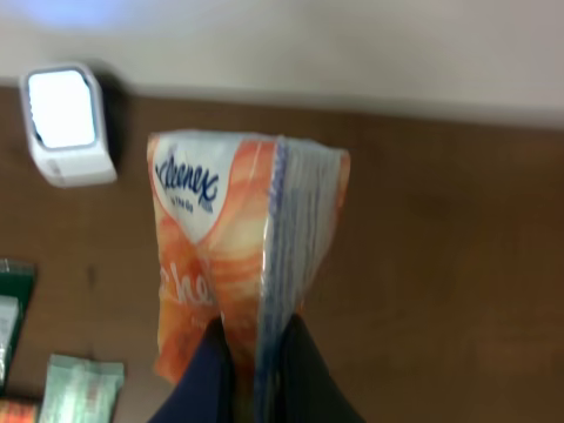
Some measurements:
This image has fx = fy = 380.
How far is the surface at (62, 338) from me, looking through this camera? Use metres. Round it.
About 0.43 metres.
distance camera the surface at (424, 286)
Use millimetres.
About 506 millimetres.
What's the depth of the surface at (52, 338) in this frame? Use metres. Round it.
About 0.43 metres.
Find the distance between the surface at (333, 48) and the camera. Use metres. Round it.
About 0.47 metres.
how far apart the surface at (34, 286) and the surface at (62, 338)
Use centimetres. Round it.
About 8 centimetres.
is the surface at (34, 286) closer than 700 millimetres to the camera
Yes.
